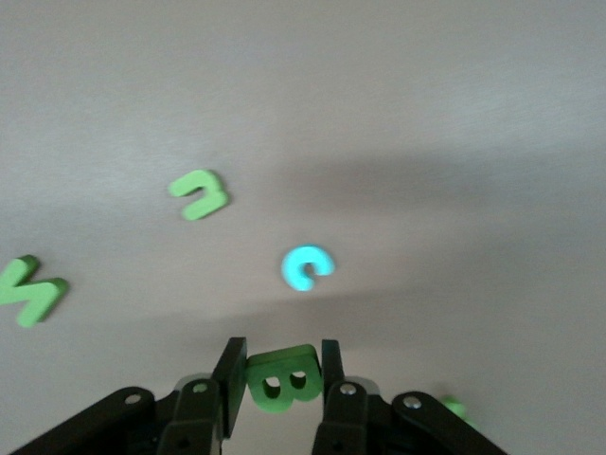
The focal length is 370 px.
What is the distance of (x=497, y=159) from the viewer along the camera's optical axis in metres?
0.200

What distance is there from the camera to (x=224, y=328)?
0.213 meters

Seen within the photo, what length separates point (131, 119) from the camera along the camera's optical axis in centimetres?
19.4

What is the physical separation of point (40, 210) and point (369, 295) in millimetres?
189

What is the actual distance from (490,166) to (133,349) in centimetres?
22.9

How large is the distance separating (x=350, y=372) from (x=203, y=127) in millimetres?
163

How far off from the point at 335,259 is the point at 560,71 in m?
0.156

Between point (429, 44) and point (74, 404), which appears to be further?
point (74, 404)

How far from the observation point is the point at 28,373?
0.215 meters

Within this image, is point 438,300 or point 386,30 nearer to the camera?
point 386,30

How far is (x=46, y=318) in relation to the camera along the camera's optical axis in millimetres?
210

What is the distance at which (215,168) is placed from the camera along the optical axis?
0.198 meters

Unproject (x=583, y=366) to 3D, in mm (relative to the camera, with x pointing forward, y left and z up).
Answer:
(220, -168, -82)

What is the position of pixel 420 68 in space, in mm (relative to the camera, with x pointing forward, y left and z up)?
(192, -60, 86)

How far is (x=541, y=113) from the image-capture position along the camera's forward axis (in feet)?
0.646

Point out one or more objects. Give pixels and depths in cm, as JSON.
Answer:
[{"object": "green hook-shaped letter", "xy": [214, 194], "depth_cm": 19.4}, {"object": "green zigzag letter", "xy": [29, 290], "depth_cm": 20.1}]

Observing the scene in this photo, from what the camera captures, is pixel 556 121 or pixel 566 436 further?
pixel 566 436

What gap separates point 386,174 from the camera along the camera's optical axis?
200 mm
